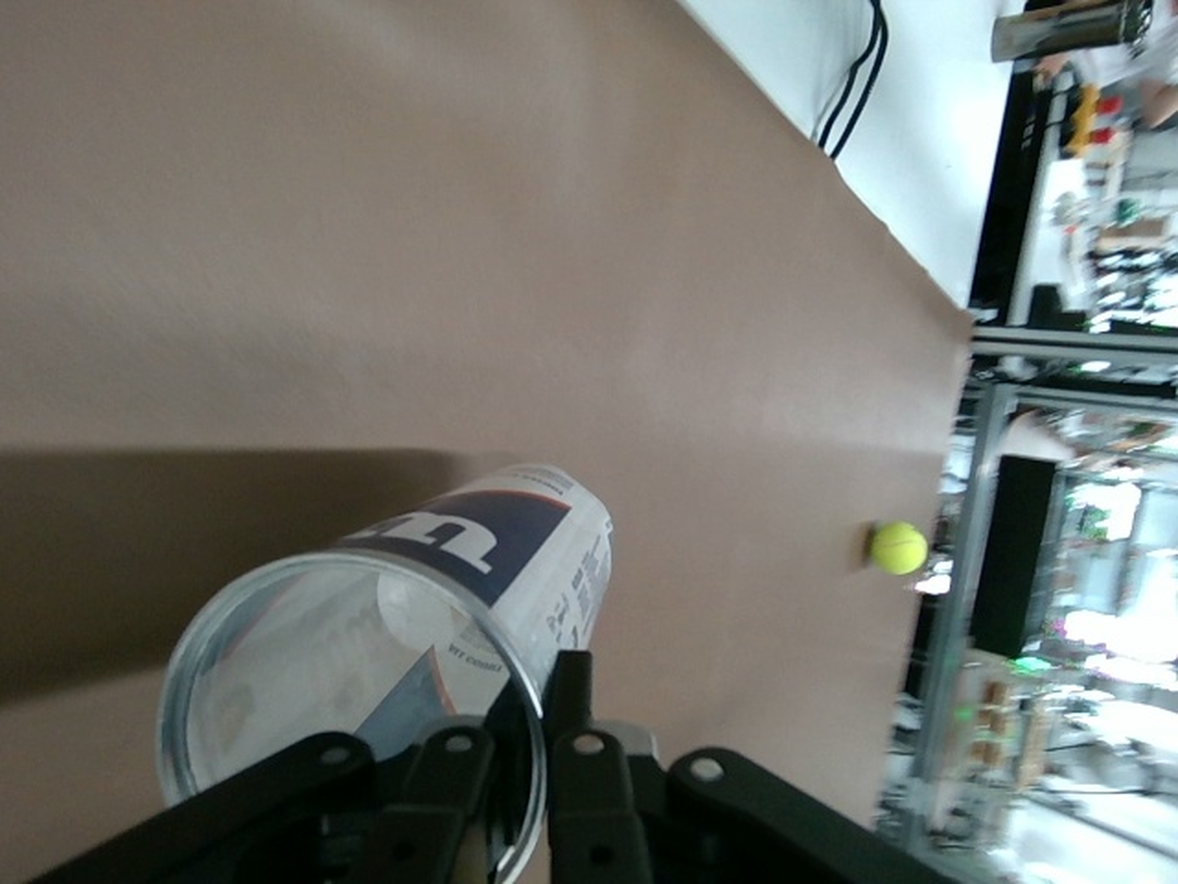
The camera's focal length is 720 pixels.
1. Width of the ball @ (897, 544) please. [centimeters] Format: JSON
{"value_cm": 6.6}
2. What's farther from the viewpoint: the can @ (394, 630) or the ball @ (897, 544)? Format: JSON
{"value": "ball"}
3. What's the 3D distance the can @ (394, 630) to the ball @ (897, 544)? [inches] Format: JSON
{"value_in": 32.2}
